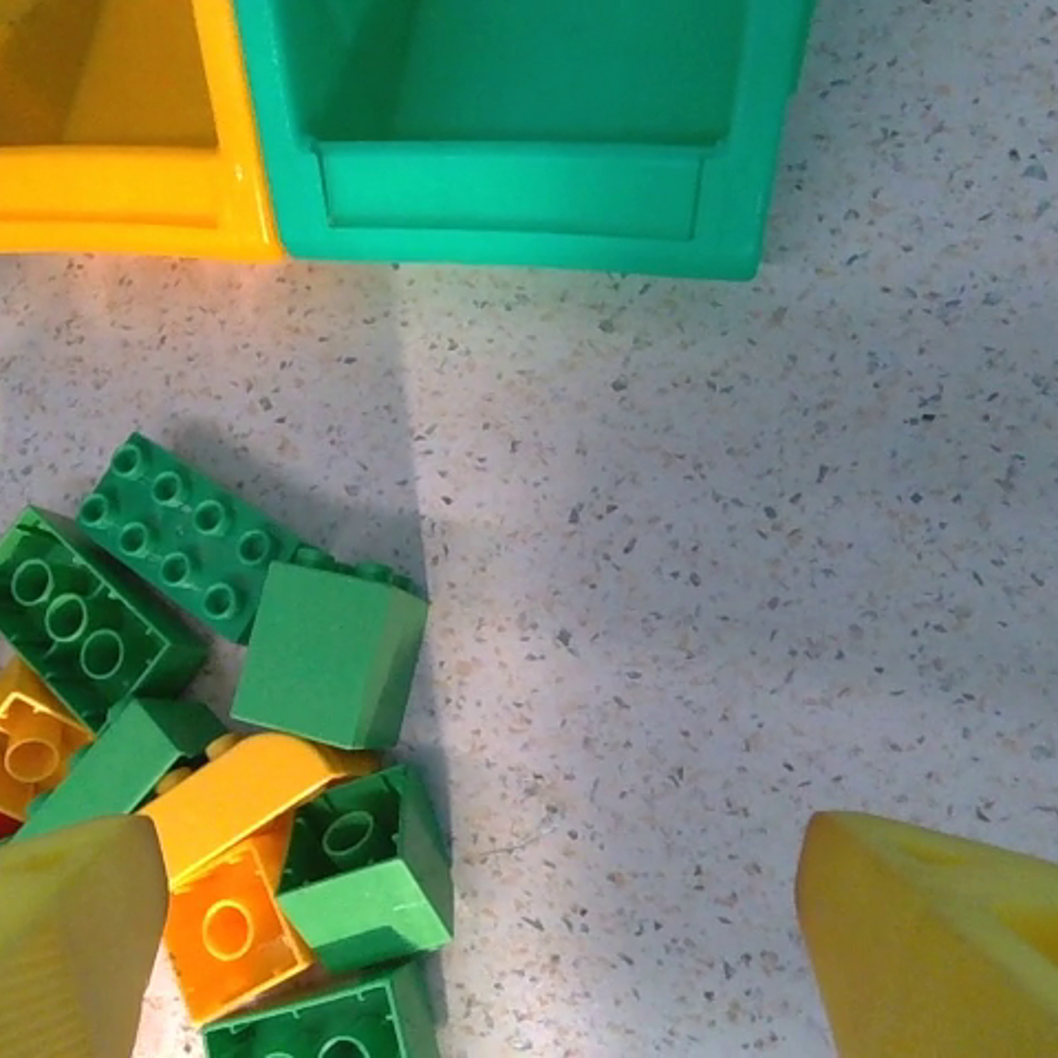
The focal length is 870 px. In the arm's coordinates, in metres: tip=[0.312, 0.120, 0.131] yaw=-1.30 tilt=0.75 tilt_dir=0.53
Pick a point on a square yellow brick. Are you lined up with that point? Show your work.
Square yellow brick: pixel (14, 739)
Going straight down, the gripper lands at: (598, 809)
Gap right in the image ≈ -0.148 m
Gap up in the image ≈ 0.018 m
Image right, in the arm's axes = (cos(yaw), sin(yaw)) = (cos(-1.30), sin(-1.30)) = (0.267, -0.964)
Image up, in the arm's axes = (-sin(yaw), cos(yaw)) = (0.964, 0.267)
Move = gap right × image right + gap up × image up = -0.148 × (0.267, -0.964) + 0.018 × (0.964, 0.267) = (-0.022, 0.147) m
Target = tip + move = (0.312, 0.120) + (-0.022, 0.147) = (0.290, 0.267) m
Length of the move = √((-0.022)² + 0.147²) = 0.149 m
Lined up (within 0.02 m)? 0.149 ≥ 0.02, so no
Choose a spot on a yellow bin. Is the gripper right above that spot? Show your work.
Yellow bin: pixel (34, 122)
Going straight down, the gripper lands at: (598, 809)
Gap right in the image ≈ -0.169 m
Gap up in the image ≈ 0.215 m
Image right, in the arm's axes = (cos(yaw), sin(yaw)) = (cos(-1.30), sin(-1.30)) = (0.267, -0.964)
Image up, in the arm's axes = (-sin(yaw), cos(yaw)) = (0.964, 0.267)
Move = gap right × image right + gap up × image up = -0.169 × (0.267, -0.964) + 0.215 × (0.964, 0.267) = (0.162, 0.220) m
Target = tip + move = (0.312, 0.120) + (0.162, 0.220) = (0.474, 0.340) m
Length of the move = √(0.162² + 0.220²) = 0.273 m
Lined up (within 0.02 m)? 0.273 ≥ 0.02, so no
